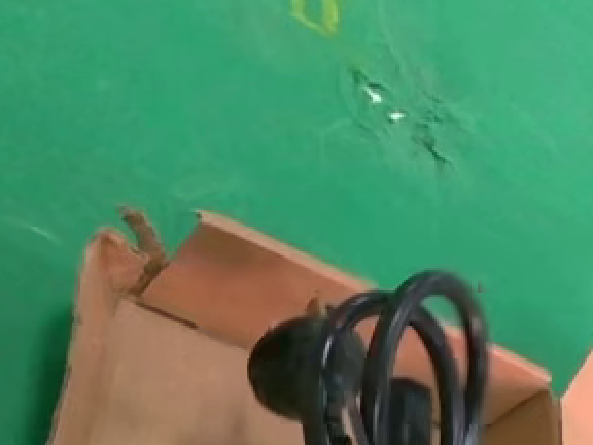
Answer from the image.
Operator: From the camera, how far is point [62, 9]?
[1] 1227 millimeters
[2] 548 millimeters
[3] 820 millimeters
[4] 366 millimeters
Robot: 4
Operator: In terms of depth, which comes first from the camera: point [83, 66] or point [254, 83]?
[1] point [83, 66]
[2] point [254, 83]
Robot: 1
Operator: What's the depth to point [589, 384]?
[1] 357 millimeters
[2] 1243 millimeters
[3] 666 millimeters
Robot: 1
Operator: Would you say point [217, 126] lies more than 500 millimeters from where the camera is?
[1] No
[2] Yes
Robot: 1
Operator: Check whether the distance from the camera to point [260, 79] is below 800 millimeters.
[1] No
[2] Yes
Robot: 2
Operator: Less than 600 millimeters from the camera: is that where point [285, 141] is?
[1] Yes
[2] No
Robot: 1
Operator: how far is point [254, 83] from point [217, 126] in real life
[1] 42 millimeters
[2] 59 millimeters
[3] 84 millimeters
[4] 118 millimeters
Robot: 1
